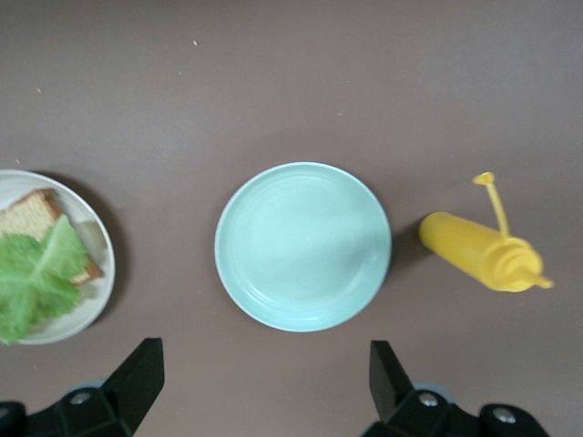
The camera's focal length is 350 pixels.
Facing the camera, which way do I nudge the lettuce leaf at [37, 270] so it gets nearer the bottle at [501, 259], my left or right?
=> left
If you rotated the image a half turn, which side of the lettuce leaf at [37, 270] would the bottle at [501, 259] be on, right or left?
=> left
